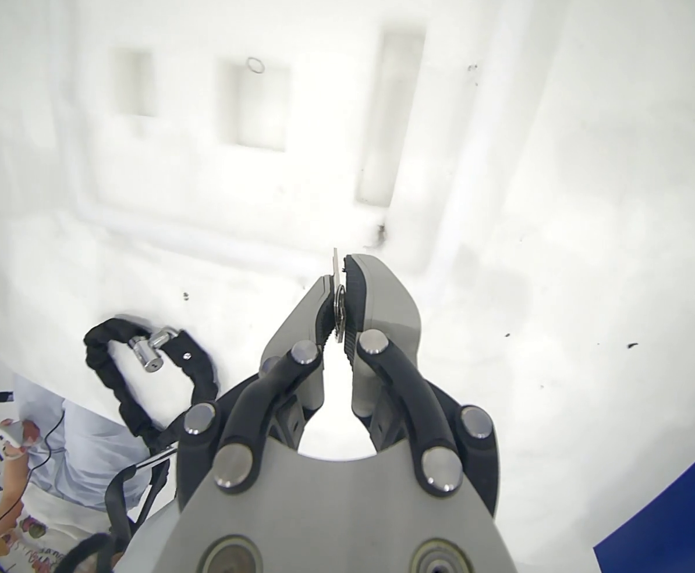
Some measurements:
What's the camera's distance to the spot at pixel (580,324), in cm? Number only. 21.1
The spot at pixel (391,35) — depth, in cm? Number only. 14.1
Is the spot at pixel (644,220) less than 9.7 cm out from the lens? no
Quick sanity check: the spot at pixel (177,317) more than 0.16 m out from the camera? yes
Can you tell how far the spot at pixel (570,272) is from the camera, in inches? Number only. 7.7
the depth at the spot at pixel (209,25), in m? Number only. 0.157
